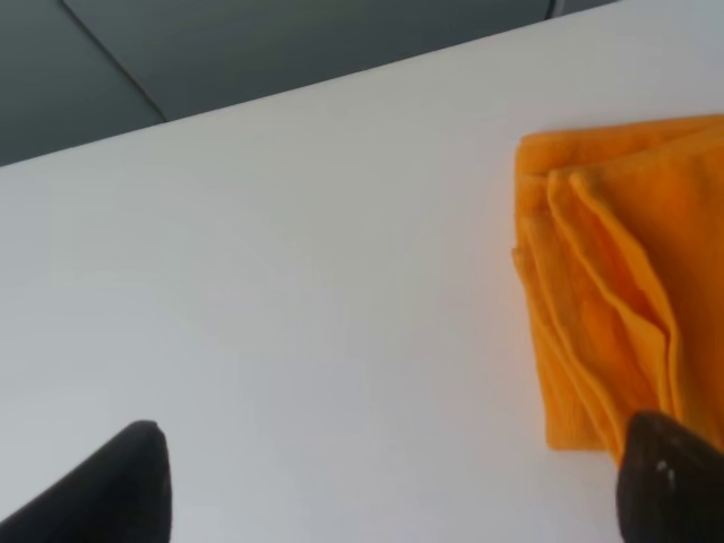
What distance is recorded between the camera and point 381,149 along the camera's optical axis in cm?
41.5

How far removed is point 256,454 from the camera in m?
0.384

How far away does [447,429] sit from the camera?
380 millimetres

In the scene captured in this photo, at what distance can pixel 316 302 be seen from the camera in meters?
0.399

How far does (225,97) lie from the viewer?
2.038 feet

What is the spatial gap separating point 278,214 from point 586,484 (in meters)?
0.229

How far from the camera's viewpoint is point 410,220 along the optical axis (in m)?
0.405

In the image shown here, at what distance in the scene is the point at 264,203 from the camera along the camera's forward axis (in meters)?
0.414

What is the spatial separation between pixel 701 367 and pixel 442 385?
0.427 feet

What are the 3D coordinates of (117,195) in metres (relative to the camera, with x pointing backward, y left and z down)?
(-0.421, 0.148, -0.045)

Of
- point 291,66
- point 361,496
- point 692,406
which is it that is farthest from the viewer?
point 291,66

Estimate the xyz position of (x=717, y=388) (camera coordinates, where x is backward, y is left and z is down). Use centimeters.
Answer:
(-31.7, -16.3, 5.5)

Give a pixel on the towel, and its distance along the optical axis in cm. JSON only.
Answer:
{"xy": [617, 284], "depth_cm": 34.1}

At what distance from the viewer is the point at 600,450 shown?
37.2 centimetres

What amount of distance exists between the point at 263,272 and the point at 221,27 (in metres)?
0.220

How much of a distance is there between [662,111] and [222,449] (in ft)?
1.037

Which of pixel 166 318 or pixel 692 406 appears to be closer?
pixel 692 406

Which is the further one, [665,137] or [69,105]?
[69,105]
